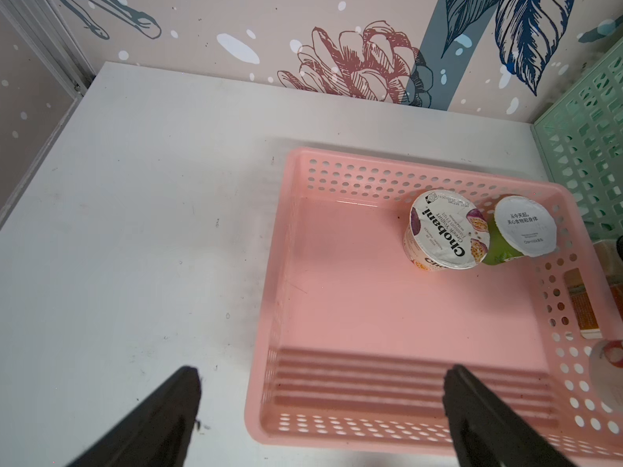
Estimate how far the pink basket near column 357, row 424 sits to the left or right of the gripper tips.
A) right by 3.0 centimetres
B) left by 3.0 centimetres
A)
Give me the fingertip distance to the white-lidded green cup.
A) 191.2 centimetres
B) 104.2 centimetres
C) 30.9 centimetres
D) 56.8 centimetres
C)
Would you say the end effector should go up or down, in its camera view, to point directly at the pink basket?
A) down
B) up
A)
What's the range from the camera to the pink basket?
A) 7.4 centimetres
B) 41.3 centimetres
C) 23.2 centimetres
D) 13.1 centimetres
C)
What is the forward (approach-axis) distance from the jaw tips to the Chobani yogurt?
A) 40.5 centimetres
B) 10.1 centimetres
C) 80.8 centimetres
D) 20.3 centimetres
D)
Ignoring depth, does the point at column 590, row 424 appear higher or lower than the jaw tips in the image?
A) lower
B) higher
A)
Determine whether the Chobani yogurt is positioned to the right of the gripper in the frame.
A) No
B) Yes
B)
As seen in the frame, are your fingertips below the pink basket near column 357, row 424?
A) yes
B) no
B)
